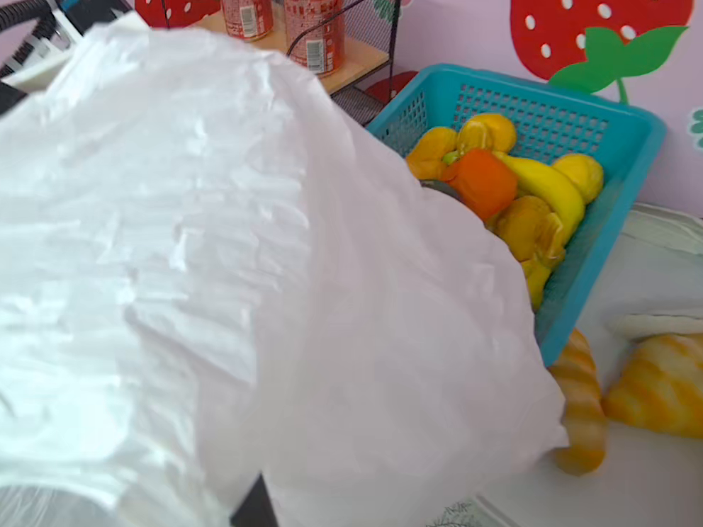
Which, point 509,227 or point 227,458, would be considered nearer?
point 227,458

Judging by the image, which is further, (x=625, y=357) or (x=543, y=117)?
(x=543, y=117)

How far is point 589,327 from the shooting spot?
55.3cm

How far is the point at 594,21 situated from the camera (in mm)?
569

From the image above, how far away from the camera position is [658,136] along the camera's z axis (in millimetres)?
567

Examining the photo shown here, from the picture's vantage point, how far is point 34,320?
0.195 feet

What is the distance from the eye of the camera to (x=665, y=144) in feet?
1.981

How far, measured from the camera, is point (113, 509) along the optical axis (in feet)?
0.212

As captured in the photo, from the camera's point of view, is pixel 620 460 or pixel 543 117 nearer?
pixel 620 460

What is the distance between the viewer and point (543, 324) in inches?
18.06

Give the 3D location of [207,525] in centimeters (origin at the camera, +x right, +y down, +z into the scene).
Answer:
(-2.2, 3.6, 7.1)

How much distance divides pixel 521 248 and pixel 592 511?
214 mm

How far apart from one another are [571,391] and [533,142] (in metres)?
0.306

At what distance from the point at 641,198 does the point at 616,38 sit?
181 millimetres

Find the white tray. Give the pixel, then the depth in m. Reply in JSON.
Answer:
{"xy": [662, 499], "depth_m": 0.466}

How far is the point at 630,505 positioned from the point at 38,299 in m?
0.501

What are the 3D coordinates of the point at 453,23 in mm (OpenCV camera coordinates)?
(131, -304, 665)

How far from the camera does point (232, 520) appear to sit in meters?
0.074
